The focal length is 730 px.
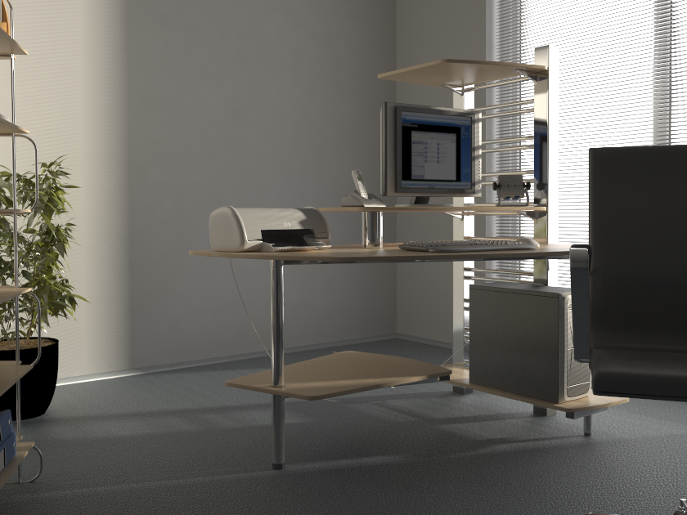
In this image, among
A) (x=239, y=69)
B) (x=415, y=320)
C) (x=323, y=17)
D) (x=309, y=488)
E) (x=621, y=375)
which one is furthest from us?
(x=415, y=320)

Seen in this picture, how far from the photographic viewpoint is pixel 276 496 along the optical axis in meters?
2.23

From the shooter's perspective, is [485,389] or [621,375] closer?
[621,375]

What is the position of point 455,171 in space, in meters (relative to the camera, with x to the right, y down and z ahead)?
(0.47, -0.36, 3.07)

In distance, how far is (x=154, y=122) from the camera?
3.94m

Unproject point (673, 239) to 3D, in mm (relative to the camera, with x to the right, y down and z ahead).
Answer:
(865, -47, 1932)

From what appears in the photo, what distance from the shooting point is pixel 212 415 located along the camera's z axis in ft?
10.2

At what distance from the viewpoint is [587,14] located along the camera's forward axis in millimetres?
4052

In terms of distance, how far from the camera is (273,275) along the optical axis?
7.95 ft

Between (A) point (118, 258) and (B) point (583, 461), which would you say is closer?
(B) point (583, 461)

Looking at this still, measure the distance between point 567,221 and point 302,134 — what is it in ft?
5.51

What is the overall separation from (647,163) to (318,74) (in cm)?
293

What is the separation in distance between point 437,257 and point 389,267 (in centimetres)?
276

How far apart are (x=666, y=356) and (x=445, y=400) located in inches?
72.8

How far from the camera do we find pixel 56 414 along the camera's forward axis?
312 cm

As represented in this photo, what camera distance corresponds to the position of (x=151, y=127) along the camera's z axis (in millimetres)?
3929

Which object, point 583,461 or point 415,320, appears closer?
point 583,461

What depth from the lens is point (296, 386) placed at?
246 centimetres

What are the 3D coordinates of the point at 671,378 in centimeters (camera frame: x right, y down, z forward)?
(65, 24, 148)

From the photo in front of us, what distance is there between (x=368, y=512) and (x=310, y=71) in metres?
3.13

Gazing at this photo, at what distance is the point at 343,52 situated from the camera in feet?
15.5

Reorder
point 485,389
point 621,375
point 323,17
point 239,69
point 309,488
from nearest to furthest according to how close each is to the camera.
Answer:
point 621,375
point 309,488
point 485,389
point 239,69
point 323,17

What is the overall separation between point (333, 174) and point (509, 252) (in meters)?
2.41
